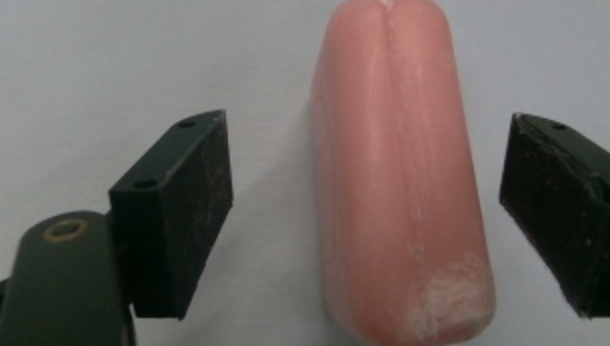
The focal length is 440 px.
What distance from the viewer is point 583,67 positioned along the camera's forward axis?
153mm

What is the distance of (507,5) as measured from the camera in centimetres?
15.7

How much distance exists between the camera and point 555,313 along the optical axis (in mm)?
133

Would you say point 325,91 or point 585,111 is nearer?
point 325,91

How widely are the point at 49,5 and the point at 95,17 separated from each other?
0.049 ft

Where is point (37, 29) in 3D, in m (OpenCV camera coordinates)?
(-0.085, -0.046, 0.143)

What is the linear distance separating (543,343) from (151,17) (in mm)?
164

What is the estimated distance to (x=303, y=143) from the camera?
0.459 feet

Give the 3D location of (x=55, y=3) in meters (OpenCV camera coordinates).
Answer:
(-0.081, -0.056, 0.146)

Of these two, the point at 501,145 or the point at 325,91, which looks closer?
the point at 325,91

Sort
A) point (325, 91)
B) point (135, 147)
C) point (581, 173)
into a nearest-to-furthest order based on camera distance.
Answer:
point (581, 173), point (325, 91), point (135, 147)

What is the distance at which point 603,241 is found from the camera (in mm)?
71

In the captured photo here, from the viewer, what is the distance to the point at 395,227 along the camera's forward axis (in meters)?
0.082

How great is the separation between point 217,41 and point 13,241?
0.083 m

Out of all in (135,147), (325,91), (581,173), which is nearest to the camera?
(581,173)

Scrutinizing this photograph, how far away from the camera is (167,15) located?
0.482 ft

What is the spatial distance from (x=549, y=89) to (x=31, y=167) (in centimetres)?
17.2

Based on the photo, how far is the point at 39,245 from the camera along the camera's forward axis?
0.234 feet

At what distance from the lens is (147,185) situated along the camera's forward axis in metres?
0.076

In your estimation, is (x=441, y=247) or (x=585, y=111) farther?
(x=585, y=111)

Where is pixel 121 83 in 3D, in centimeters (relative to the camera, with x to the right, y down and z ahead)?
(-5.8, -2.9, 14.1)

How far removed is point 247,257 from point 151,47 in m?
0.075

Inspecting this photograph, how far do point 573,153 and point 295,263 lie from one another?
0.266ft
